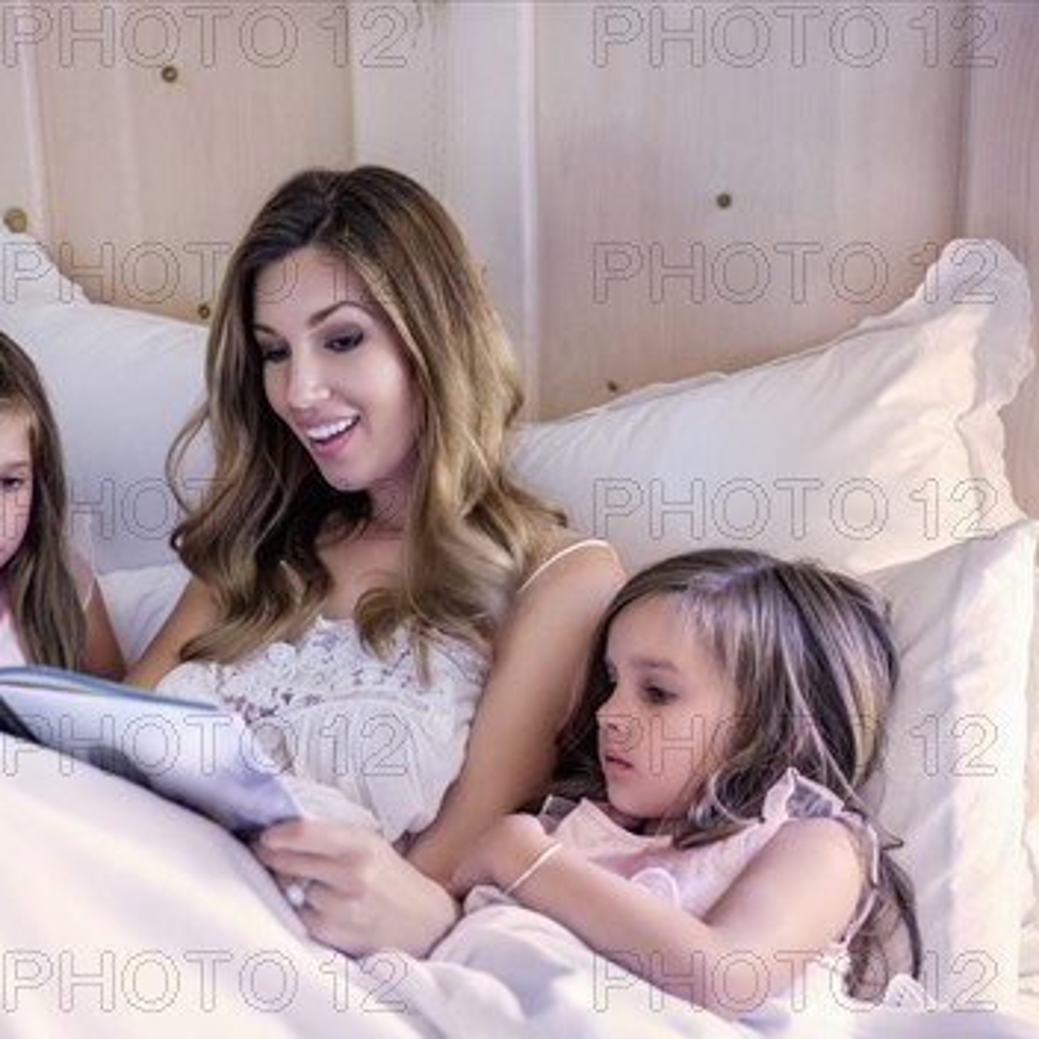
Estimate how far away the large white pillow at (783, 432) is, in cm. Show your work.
Edges: (528, 487), (1026, 271)
Physical span ~ 41.6 cm
Span in the image = sqrt((1026 - 528)**2 + (487 - 271)**2) = 543 px
Focal length ~ 1770 px
Distance = focal length * physical span / span in the image = 1770 * 41.6 / 543 = 135.6 cm
